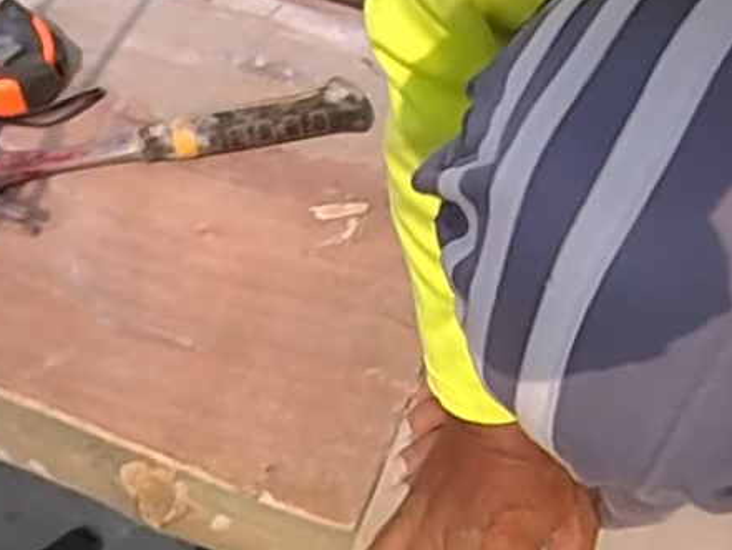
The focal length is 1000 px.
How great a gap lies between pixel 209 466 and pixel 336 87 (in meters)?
0.284

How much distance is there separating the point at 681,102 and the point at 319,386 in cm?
43.5

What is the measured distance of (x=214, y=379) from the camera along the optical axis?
600mm

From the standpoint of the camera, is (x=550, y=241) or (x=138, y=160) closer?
(x=550, y=241)

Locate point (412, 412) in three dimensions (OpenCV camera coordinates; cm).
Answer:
(2.7, 7.9, 57.9)

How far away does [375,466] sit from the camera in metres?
0.574

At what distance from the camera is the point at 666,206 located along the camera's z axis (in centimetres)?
18.7

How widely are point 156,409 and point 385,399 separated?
0.134m

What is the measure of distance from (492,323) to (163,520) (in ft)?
1.330

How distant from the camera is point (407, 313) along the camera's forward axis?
634 mm

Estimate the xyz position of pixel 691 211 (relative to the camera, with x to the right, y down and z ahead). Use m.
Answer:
(0.060, -0.012, 0.184)

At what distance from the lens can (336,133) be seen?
71.4 centimetres

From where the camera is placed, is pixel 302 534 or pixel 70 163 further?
pixel 70 163

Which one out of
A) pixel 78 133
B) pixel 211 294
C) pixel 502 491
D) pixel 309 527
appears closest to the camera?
pixel 502 491

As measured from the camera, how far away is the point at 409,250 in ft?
1.500

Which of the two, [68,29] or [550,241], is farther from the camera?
[68,29]

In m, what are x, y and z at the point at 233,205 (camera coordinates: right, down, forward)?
(-0.090, -0.047, 0.680)

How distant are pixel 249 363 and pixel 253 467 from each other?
68 millimetres

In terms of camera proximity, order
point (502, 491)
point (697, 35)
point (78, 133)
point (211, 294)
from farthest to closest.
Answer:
point (78, 133), point (211, 294), point (502, 491), point (697, 35)

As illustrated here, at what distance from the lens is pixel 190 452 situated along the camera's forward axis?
57.3 cm

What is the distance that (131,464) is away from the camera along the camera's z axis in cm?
58.2

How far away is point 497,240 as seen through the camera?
213mm

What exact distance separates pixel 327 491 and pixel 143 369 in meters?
0.134
